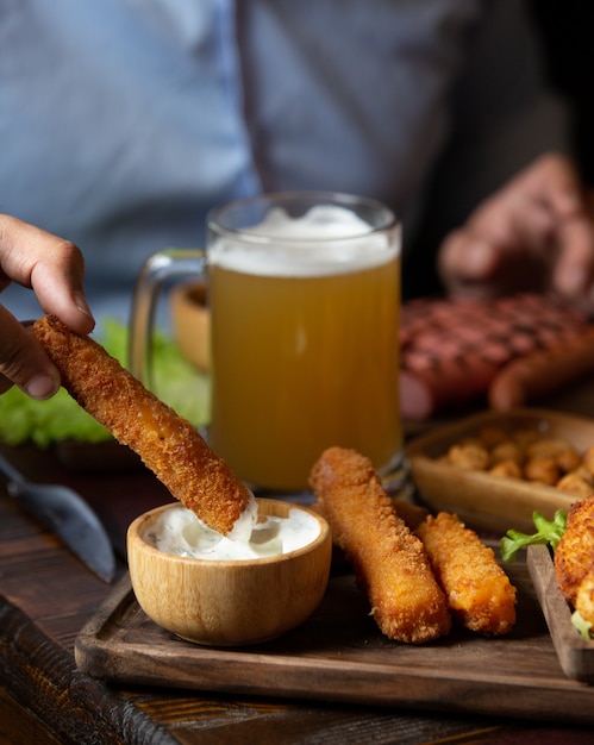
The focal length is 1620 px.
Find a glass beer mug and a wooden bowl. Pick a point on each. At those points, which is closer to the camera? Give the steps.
Glass beer mug: at (292, 331), depth: about 81.4 cm
Wooden bowl: at (230, 587), depth: about 62.0 cm
Comparison: 62.0 < 81.4
Answer: wooden bowl
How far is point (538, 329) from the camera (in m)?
1.051
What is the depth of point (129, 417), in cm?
67.1
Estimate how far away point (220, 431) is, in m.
0.851
